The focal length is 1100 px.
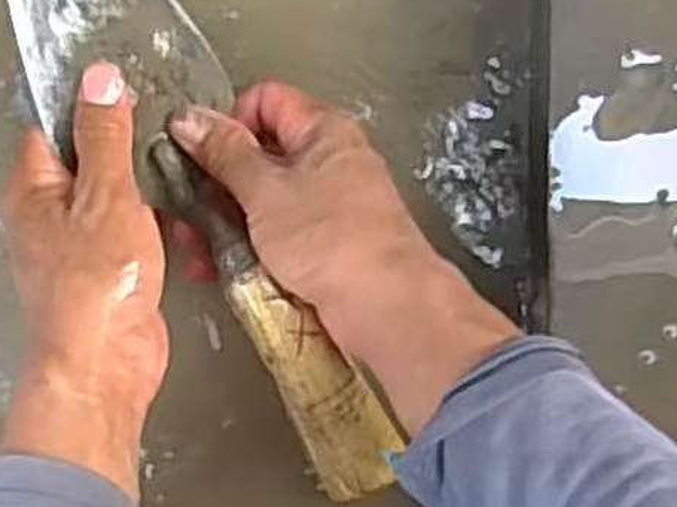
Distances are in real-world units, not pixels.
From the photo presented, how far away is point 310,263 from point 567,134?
147 mm

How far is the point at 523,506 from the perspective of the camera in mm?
368

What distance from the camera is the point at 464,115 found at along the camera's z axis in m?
0.538

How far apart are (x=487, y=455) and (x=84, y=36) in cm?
24.9

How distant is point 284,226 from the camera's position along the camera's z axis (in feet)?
1.491

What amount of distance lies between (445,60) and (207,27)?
4.60 inches

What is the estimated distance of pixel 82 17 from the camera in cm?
47.3

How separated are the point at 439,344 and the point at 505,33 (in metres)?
0.196

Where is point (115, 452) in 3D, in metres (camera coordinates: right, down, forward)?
(-0.087, 0.078, 0.428)

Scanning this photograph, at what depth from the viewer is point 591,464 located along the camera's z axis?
0.362m

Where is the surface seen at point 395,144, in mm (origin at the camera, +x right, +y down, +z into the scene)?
(27, -53, 535)

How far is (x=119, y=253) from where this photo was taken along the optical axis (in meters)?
0.438

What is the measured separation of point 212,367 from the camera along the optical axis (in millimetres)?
542

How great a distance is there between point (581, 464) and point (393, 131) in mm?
221

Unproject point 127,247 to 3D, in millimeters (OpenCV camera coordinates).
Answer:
(-85, -2, 441)

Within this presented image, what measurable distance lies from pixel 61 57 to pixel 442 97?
0.600 ft

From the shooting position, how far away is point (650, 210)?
0.513m

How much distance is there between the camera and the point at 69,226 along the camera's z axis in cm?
44.2
